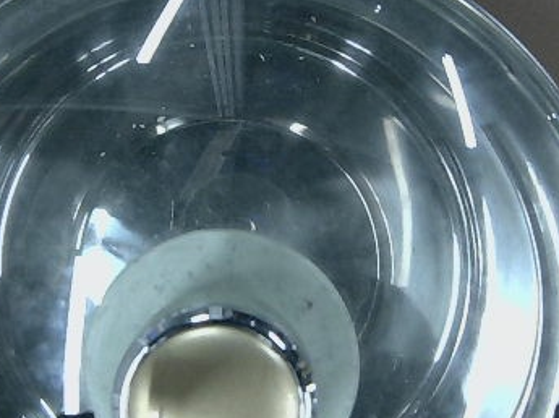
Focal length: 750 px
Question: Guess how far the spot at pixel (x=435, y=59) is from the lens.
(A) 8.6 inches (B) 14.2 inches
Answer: A

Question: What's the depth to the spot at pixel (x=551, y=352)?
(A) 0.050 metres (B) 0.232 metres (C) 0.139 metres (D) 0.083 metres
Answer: B

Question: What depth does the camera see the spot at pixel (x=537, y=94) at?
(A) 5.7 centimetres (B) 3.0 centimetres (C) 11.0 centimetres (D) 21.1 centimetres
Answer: D

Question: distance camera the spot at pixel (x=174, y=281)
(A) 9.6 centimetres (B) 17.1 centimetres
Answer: B

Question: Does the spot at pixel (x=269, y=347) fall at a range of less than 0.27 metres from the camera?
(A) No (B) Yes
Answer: B

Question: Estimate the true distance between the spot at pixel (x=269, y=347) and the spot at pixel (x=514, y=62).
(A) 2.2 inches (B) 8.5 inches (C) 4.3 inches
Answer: C

